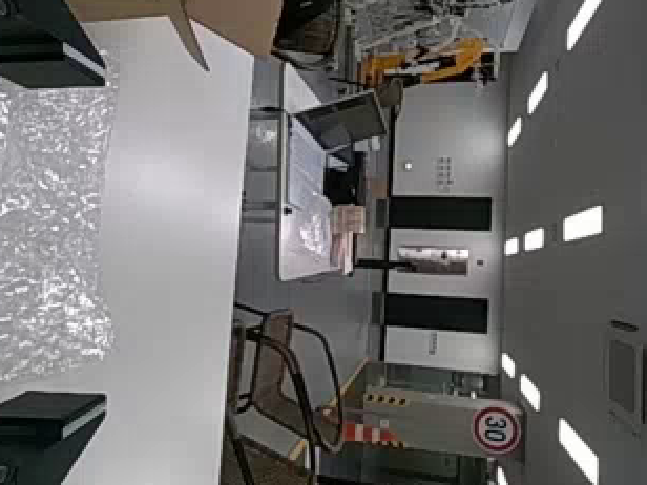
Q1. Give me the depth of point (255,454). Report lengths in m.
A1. 1.55

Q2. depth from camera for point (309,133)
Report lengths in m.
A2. 1.40

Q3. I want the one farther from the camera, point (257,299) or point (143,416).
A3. point (257,299)

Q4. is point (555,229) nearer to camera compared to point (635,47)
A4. No

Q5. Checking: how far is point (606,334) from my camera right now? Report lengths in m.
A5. 4.22

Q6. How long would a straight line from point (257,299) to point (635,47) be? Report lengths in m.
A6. 3.92

